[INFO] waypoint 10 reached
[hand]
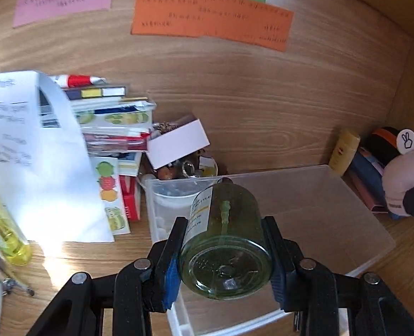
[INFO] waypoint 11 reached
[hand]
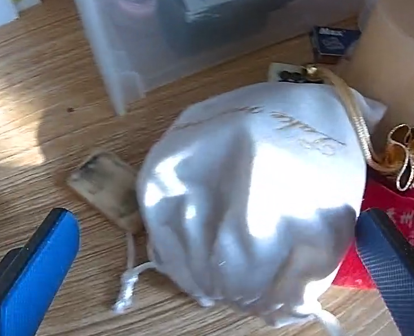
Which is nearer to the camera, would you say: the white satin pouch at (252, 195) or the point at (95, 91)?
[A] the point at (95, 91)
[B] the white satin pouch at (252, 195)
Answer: B
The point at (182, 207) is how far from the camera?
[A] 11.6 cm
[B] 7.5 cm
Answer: A
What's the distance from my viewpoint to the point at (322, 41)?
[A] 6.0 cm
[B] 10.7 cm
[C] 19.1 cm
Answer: C
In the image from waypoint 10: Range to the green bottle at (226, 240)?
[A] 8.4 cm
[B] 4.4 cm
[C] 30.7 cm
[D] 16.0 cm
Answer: A
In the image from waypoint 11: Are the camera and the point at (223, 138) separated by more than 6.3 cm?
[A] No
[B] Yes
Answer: B
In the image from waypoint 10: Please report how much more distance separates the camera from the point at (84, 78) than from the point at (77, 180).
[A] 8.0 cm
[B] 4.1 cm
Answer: B
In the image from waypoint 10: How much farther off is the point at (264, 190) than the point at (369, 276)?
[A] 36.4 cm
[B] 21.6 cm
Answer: B
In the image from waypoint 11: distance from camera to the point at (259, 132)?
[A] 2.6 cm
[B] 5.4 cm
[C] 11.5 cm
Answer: C
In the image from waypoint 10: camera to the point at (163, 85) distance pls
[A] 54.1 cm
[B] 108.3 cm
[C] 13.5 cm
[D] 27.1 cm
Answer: D
